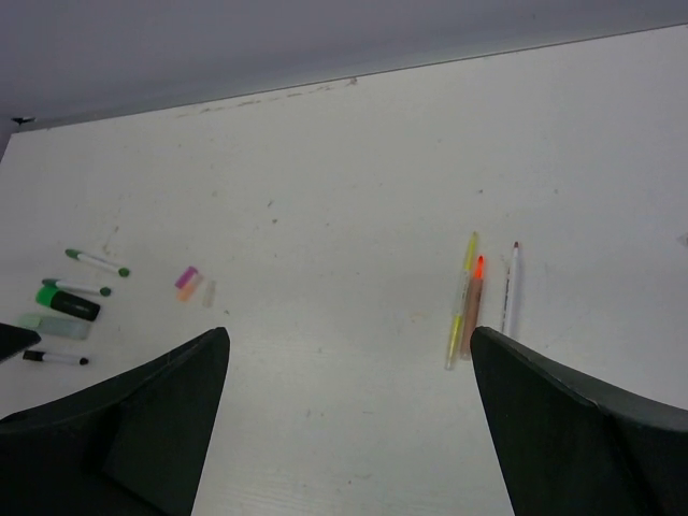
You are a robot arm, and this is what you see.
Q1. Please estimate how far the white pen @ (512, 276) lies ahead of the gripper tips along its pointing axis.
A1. 17.3 cm

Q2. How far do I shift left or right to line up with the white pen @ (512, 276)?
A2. right 15.7 cm

